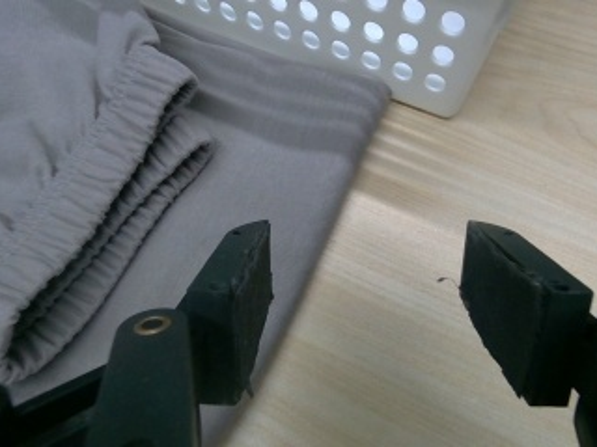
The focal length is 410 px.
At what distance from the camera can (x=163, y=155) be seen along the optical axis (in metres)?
0.172

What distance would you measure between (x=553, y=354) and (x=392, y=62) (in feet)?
0.462

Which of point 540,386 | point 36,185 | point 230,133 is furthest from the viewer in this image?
point 230,133

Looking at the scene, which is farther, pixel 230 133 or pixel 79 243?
pixel 230 133

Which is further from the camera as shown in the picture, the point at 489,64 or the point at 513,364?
the point at 489,64

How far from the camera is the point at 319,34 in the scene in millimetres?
180

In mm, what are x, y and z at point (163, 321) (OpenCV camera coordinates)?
(-23, 16, 70)

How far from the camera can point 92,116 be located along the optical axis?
17.4 centimetres

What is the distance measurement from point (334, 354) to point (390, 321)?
0.081ft

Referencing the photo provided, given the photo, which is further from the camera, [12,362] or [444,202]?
[444,202]

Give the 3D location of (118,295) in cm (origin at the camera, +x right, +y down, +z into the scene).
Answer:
(-6.9, 2.8, 16.3)

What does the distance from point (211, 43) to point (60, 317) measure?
0.147m

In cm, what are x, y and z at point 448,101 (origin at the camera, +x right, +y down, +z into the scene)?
(6.7, -5.5, 17.6)

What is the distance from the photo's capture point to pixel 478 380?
140mm

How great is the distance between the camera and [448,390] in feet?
0.459

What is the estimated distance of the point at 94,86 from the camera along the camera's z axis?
0.591 feet

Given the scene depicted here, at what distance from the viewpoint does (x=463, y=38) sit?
5.70 inches

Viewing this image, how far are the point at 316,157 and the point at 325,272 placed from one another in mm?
52

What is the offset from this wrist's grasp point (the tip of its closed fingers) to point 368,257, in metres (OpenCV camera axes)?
(0.011, 0.008, 0.052)

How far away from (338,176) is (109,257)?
9.8 centimetres

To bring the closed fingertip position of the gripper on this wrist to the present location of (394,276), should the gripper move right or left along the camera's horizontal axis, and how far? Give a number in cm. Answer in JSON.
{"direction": "right", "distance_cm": 2.0}

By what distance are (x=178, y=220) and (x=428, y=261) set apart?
0.343 feet

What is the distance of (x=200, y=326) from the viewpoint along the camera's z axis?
2.87 inches

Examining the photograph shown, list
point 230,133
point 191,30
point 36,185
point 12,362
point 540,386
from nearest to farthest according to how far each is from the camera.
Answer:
point 540,386
point 12,362
point 36,185
point 230,133
point 191,30

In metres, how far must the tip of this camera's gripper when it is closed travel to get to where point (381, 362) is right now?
0.058

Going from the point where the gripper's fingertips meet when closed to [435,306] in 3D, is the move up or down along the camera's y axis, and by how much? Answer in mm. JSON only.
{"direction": "down", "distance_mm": 26}

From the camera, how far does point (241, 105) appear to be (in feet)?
0.644
